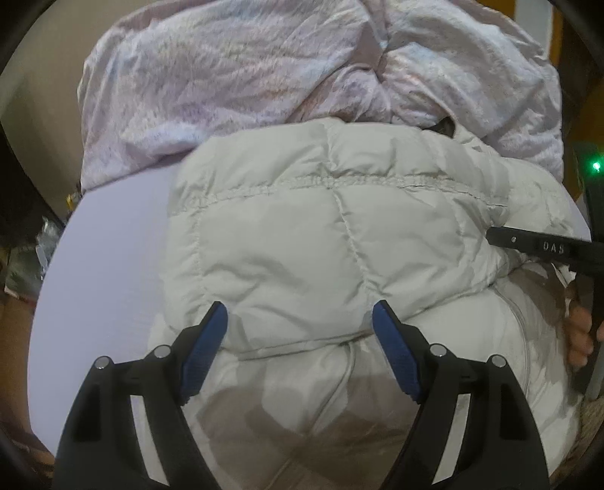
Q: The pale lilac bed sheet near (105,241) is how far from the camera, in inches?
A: About 8.7 inches from the camera.
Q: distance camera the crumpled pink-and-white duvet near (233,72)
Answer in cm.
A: Roughly 24.1 centimeters.
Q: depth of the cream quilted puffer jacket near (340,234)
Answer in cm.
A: Around 13.4 centimeters.
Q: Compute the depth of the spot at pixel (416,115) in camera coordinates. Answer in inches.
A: It's roughly 11.4 inches from the lens.
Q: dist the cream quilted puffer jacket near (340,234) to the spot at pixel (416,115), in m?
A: Looks like 0.299 meters.
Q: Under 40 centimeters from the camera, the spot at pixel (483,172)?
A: Yes.
